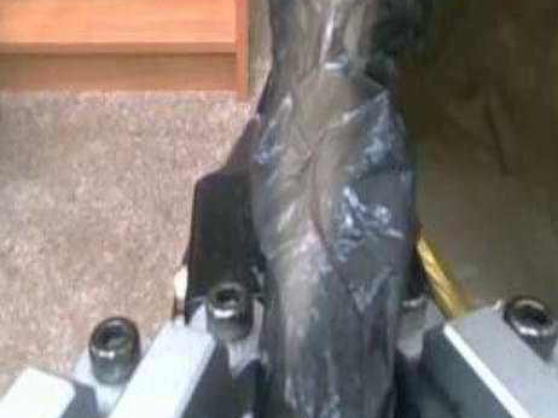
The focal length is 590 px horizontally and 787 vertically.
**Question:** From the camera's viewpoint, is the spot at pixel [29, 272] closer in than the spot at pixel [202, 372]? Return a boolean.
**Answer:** False

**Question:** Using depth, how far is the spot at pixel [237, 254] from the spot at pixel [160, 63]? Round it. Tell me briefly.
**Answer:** ~62 centimetres

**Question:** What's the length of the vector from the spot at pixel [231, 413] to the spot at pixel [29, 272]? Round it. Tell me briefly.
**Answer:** Just about 58 centimetres.

